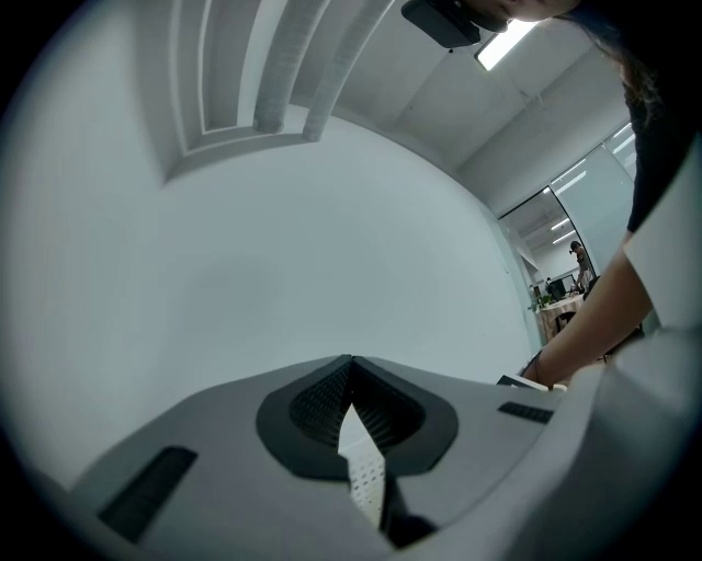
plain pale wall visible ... yes
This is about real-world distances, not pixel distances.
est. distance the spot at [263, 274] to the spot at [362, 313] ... 28 cm
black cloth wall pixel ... no black cloth wall in this image
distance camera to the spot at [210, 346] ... 27 cm
